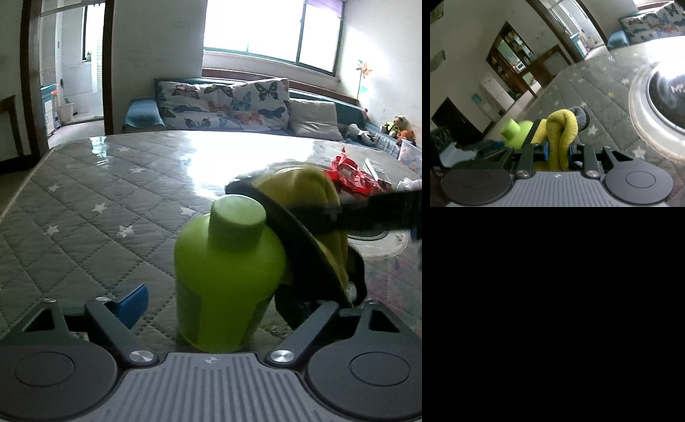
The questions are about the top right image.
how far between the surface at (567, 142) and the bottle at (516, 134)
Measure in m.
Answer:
0.095 m
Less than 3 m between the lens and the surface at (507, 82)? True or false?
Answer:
false
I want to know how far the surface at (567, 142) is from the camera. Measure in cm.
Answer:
10.5 cm
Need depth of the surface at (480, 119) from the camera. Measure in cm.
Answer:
351.9 cm
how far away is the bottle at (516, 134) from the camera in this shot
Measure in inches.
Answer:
6.6 in
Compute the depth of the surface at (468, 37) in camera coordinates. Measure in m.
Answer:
2.290 m
